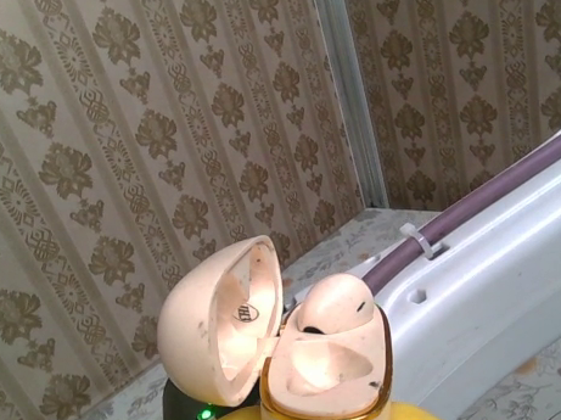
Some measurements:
Which edge should a side-to-side scan start from, right or left, if the earbud at (338, 303) is meant to come after the lid?
(A) left
(B) right
A
As the camera sees it, on which side, left or right, is the earbud at (338, 303) free to be touched without a sideways swipe also catching the lid?
(A) right
(B) left
A
